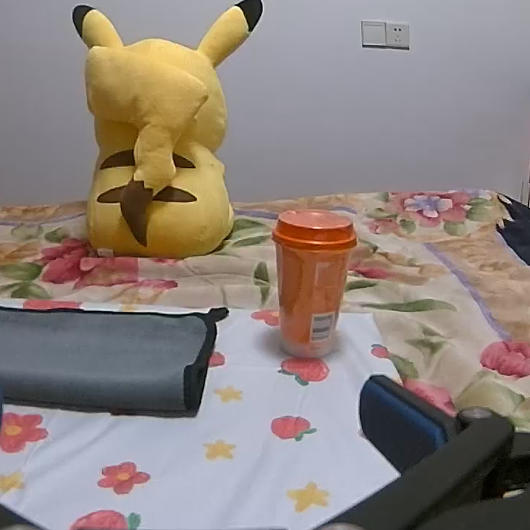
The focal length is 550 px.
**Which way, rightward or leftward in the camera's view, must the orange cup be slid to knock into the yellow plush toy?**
leftward

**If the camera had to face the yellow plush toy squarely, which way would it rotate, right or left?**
left

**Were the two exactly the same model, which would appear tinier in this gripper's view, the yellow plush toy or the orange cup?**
the yellow plush toy

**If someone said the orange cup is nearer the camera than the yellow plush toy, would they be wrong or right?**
right

